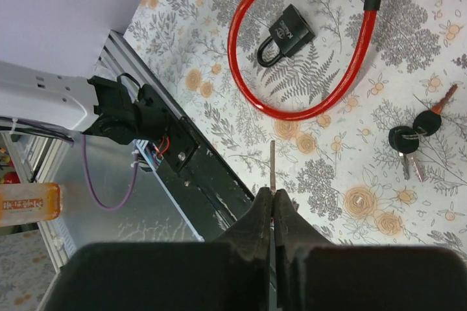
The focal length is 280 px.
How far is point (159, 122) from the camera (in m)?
0.50
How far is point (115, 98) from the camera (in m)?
0.42
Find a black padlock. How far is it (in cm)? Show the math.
Location: (290, 32)
Edge pixels: (269, 28), (295, 53)
Apparent size = √((295 - 269)² + (53 - 28)²) = 36 px
Actual size ≈ 5.3 cm
Distance from the camera = focal length × actual size / apparent size = 280 × 5.3 / 36 = 41.2 cm
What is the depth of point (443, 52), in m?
0.31
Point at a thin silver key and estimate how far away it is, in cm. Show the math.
Location: (411, 157)
Edge pixels: (410, 154), (422, 181)
Apparent size = √((422 - 410)² + (181 - 154)²) = 30 px
Actual size ≈ 3.4 cm
Distance from the camera = focal length × actual size / apparent size = 280 × 3.4 / 30 = 31.7 cm
